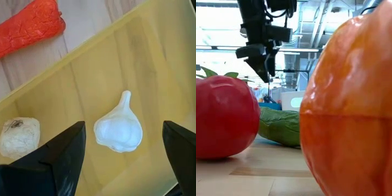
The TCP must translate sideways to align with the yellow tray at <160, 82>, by 66 mm to the right.
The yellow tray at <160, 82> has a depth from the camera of 251 mm.
